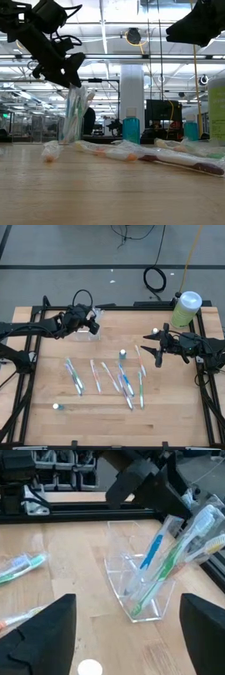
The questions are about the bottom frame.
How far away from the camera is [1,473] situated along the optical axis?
557 millimetres

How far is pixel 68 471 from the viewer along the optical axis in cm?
220.6

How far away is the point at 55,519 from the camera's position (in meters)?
0.658

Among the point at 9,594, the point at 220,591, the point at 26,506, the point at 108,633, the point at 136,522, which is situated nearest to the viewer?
the point at 108,633

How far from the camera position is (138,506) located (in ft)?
2.452

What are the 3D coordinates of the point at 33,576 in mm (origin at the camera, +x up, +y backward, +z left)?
(-24, -494, 139)

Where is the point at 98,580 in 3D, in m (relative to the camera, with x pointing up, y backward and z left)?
(-0.032, -0.508, 0.027)

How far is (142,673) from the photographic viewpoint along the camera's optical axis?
0.367 m

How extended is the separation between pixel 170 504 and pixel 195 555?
7.5 cm

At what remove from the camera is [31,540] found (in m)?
0.586

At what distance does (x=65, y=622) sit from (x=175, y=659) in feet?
1.123

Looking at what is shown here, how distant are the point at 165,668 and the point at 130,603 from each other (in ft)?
0.355

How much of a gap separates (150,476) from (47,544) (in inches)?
12.64

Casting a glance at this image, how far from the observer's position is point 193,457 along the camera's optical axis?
3.030m

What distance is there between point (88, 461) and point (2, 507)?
1.710m

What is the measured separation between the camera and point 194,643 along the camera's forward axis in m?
0.095

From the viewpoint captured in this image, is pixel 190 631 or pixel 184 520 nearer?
pixel 190 631

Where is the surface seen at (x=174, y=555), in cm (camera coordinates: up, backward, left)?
(0.9, -37.6, -8.0)

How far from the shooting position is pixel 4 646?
2.52 inches

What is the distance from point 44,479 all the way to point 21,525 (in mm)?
1686

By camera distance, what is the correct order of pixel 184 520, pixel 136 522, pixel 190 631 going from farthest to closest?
1. pixel 136 522
2. pixel 184 520
3. pixel 190 631

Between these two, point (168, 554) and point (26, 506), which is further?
point (26, 506)

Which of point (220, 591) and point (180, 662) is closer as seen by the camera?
point (180, 662)
